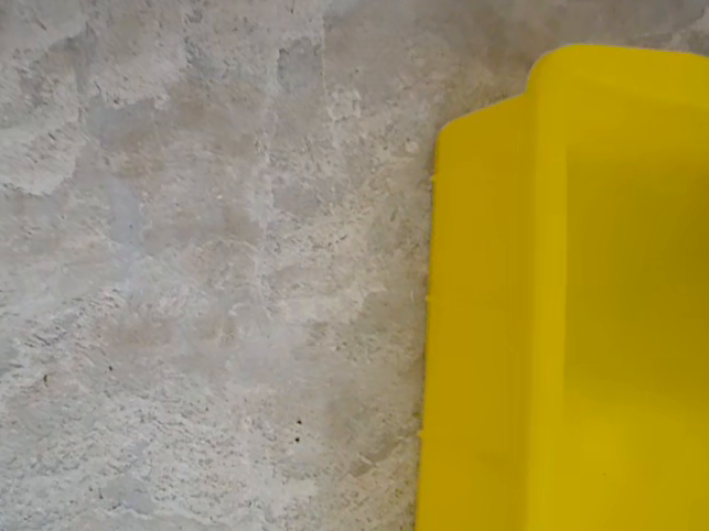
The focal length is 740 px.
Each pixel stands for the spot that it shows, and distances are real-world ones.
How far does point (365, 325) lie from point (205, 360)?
6.2 cm

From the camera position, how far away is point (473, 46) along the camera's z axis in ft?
0.988

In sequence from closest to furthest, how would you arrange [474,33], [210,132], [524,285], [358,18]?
[524,285]
[210,132]
[358,18]
[474,33]

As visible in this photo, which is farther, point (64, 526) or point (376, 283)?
point (376, 283)

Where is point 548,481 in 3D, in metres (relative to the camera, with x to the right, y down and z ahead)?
(0.055, 0.059, 0.233)

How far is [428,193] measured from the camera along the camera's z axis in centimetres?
29.2

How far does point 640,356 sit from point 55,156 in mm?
245

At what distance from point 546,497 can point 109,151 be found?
0.559ft

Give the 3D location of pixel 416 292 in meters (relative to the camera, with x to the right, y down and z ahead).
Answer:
(0.021, 0.009, 0.291)

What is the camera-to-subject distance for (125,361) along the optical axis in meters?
0.246

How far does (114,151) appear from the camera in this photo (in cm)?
24.2

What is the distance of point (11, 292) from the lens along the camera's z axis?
23.0 cm

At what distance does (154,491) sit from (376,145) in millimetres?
140

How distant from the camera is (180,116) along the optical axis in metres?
0.252

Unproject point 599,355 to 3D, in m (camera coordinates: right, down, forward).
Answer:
(0.097, 0.033, 0.320)

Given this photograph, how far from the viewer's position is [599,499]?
0.320 meters

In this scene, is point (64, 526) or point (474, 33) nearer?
point (64, 526)

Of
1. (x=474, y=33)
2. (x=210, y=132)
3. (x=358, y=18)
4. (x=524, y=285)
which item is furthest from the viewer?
(x=474, y=33)

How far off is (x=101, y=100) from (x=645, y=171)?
224 millimetres

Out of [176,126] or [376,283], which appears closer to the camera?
[176,126]

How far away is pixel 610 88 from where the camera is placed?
9.47 inches

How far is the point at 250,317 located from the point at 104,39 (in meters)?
0.104

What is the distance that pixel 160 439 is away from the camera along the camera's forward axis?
0.824 ft
